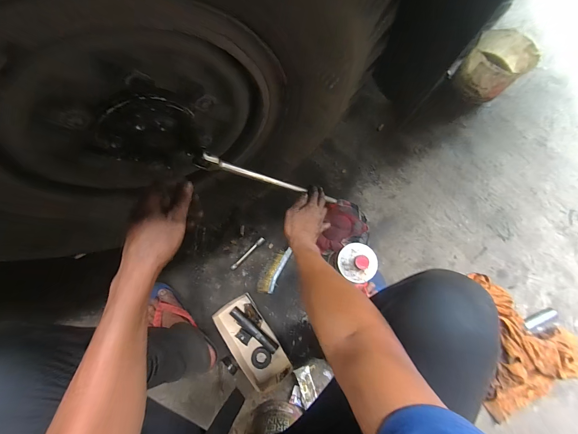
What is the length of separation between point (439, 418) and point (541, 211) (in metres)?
0.866

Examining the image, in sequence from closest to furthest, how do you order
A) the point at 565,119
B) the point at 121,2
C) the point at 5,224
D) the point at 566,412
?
1. the point at 121,2
2. the point at 5,224
3. the point at 566,412
4. the point at 565,119

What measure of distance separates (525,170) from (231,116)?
898 mm

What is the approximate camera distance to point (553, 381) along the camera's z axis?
0.671m

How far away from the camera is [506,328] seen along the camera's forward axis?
0.647 metres

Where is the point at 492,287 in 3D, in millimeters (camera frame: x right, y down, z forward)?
(555, 193, 711)

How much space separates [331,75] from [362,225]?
1.561ft

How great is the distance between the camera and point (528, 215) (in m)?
0.773

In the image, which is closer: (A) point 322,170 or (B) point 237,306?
(B) point 237,306

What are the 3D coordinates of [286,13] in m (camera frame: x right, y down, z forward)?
(-0.002, -0.201, 0.256)

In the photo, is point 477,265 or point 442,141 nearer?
point 477,265

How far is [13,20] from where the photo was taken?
0.188 metres

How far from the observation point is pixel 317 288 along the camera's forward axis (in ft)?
1.276

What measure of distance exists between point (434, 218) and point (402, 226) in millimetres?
102

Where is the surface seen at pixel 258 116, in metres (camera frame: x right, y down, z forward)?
(-0.053, -0.172, 0.447)

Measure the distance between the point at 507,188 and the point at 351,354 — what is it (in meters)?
0.810

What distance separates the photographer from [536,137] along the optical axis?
31.93 inches

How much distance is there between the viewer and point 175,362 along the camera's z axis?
0.527 m

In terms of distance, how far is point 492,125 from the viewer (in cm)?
80.6

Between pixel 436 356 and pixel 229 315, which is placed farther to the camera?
pixel 229 315

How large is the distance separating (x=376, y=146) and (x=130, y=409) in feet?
2.767

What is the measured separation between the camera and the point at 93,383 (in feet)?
0.853

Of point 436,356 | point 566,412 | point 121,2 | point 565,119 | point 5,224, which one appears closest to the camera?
point 121,2
